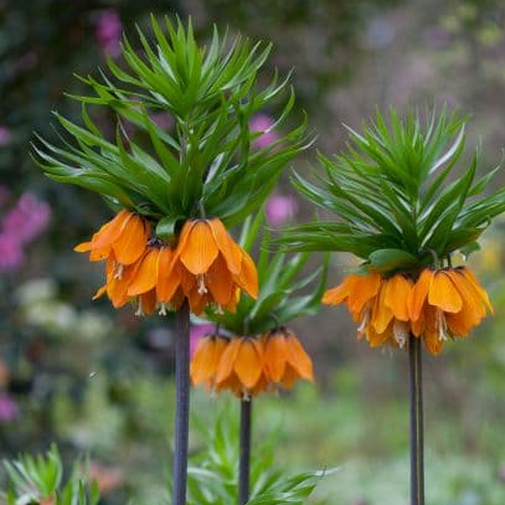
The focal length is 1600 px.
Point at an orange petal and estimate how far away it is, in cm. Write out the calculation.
Location: (226, 246)
Endpoints: (212, 218), (238, 273)
Size in pixels = sqrt((238 - 212)**2 + (273 - 218)**2) = 61 px
Real size ~ 5.1 cm
Distance from the camera = focal length * real size / size in pixels = 1600 * 5.1 / 61 = 133.8 cm
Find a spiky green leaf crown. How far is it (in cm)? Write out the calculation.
Location: (194, 137)
Endpoints: (37, 159), (290, 107)
Size in pixels = sqrt((290 - 37)**2 + (159 - 107)**2) = 258 px
Real size ~ 22.2 cm
Distance from the camera = focal length * real size / size in pixels = 1600 * 22.2 / 258 = 137.7 cm
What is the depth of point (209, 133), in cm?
136.5
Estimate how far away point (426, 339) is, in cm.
144.5
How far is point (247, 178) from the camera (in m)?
1.383
